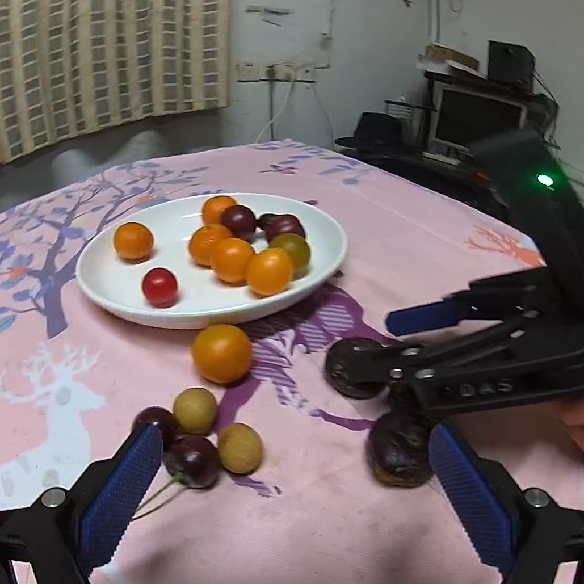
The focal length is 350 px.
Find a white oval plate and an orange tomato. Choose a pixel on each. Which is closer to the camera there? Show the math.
White oval plate: at (108, 281), depth ~ 29.0 cm
Orange tomato: at (222, 348), depth ~ 20.7 cm
Compare the depths: 20.7 < 29.0
Closer to the camera: orange tomato
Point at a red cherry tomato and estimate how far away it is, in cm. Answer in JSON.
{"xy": [159, 284], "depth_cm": 25.6}
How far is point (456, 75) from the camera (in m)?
1.059
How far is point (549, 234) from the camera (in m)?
0.100
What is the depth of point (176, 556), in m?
0.134
